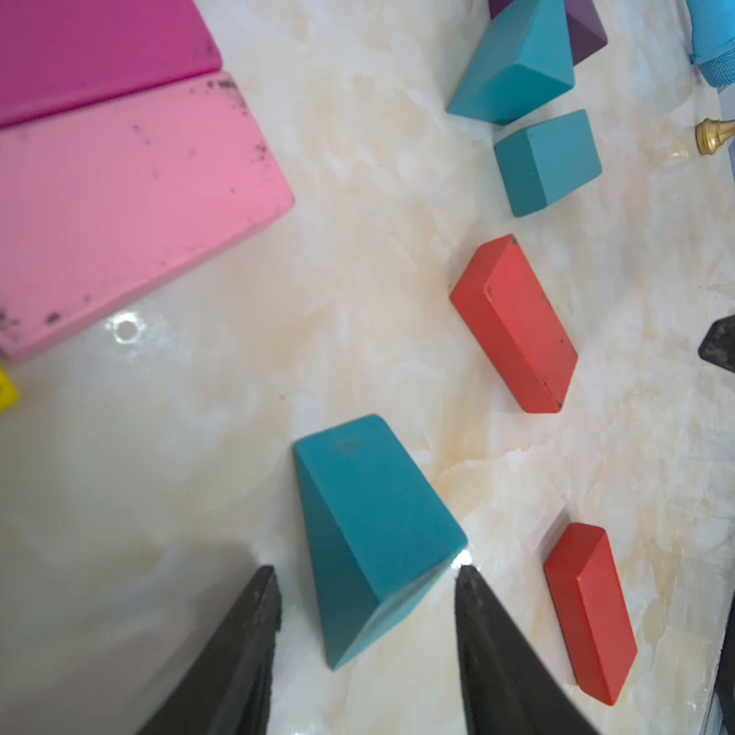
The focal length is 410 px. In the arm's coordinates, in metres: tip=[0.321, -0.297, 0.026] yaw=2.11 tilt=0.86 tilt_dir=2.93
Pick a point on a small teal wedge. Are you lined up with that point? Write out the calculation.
Small teal wedge: pixel (372, 522)
Spot straight below the gripper: (369, 591)
Gap right in the image ≈ -0.002 m
Gap up in the image ≈ 0.015 m
Image right, in the arm's axes = (cos(yaw), sin(yaw)) = (cos(2.11), sin(2.11)) = (-0.513, 0.858)
Image up, in the arm's axes = (-sin(yaw), cos(yaw)) = (-0.858, -0.513)
Move = gap right × image right + gap up × image up = -0.002 × (-0.513, 0.858) + 0.015 × (-0.858, -0.513) = (-0.012, -0.009) m
Goal = tip + move = (0.321, -0.297) + (-0.012, -0.009) = (0.309, -0.306) m
Distance to move = √((-0.012)² + (-0.009)²) = 0.015 m
Lined up (within 0.02 m)? 0.015 < 0.02, so yes
